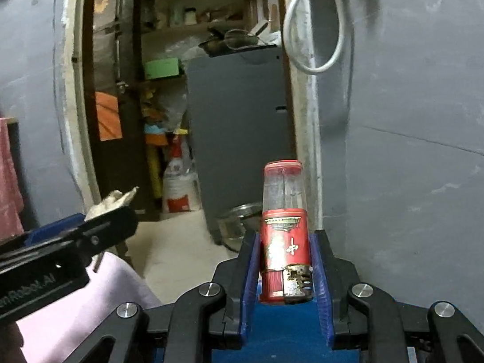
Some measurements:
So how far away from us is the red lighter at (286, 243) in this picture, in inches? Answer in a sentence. From where the picture was taken, the red lighter at (286, 243) is about 4.7 inches away.
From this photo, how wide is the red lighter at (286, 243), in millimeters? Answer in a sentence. The real-world width of the red lighter at (286, 243) is close to 22 millimeters.
